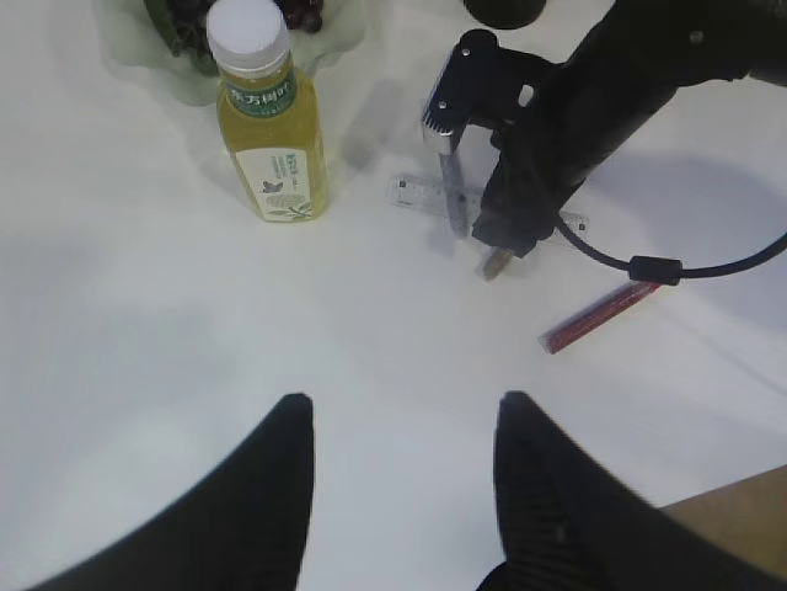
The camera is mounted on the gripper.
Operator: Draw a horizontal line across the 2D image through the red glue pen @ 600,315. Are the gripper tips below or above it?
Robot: below
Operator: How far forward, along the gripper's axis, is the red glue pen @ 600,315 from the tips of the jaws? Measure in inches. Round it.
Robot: 13 inches
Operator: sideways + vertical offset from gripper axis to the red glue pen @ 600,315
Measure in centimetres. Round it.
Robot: right 16 centimetres, then down 13 centimetres
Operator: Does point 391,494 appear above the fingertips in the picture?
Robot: no
